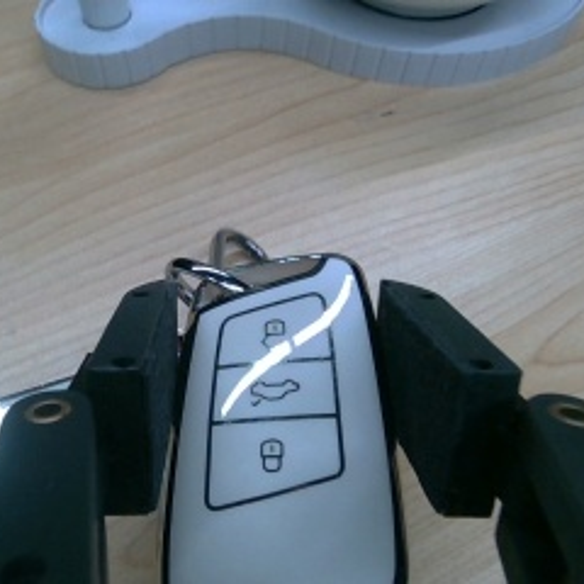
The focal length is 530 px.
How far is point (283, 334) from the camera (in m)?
0.096
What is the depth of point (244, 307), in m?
0.104
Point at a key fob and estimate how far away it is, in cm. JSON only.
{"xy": [285, 507], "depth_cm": 7.4}
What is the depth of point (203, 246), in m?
0.177
